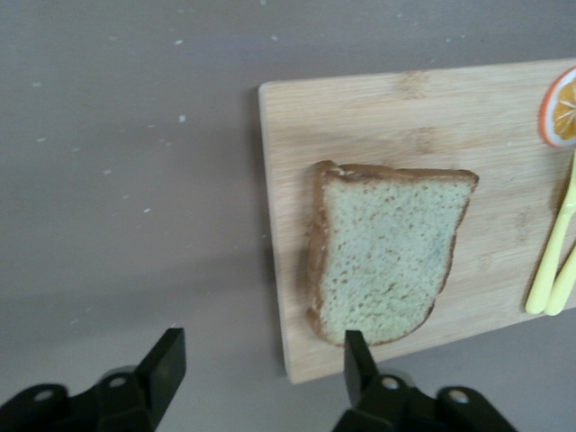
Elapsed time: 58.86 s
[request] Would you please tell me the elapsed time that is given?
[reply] The elapsed time is 58.86 s.
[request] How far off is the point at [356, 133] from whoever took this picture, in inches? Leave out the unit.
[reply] 8.9
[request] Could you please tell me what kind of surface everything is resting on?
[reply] A plain grey surface
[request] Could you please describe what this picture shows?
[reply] A slice of bread lies on a wooden cutting board beside yellow utensil handles and an orange slice, with two black gripper fingers at the bottom edge.
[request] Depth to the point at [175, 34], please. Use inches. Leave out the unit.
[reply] 7.6
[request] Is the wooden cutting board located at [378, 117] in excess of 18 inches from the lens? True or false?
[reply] False
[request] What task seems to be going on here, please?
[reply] The gripper seems to be approaching the slice of bread, perhaps to pick it up.
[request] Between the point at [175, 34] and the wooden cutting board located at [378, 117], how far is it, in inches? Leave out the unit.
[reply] 5.2
